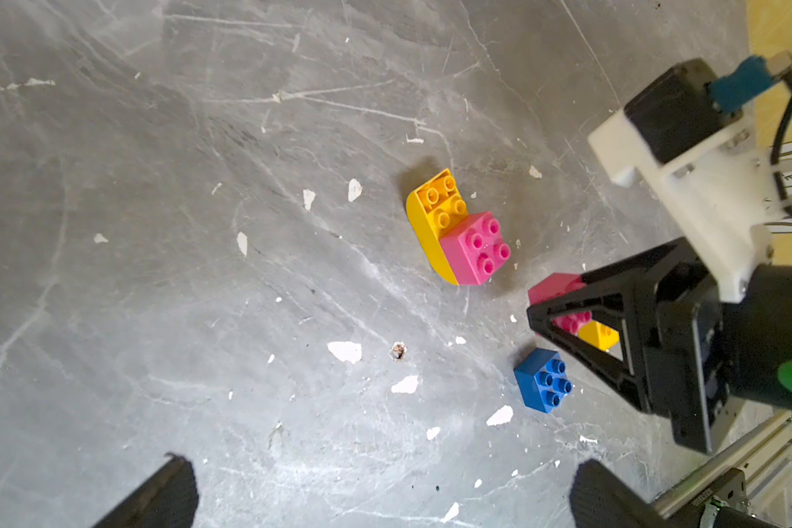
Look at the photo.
> How far must the arm move sideways so the gripper is aligned with the blue brick located at (542, 379)?
[1] 11.8 cm to the left
[2] 11.8 cm to the right
2
> Along the approach vector, what's the offset from the TCP to the yellow brick located at (434, 202)?
[1] 16.5 cm
[2] 65.1 cm
[3] 129.5 cm
[4] 32.7 cm
1
> If the end effector travels 30 cm straight along where it's pointed, does it stop short of the blue brick located at (542, 379)?
[1] Yes
[2] No
2
> Please say if the pink brick located at (476, 253) is on the left or right of the tool.
[1] right
[2] left
1
> Tell me the sideways offset of the yellow brick located at (434, 202) relative to the end effector.
[1] 3.4 cm to the left
[2] 3.4 cm to the right
2
> What forward distance along the gripper's pointing direction separates the fingertips from the pink brick located at (476, 253)?
[1] 14.6 cm
[2] 29.6 cm
1
> What's the image-vertical offset of the yellow brick located at (434, 202) from the gripper's line in the wrist camera?
1.0 cm up.
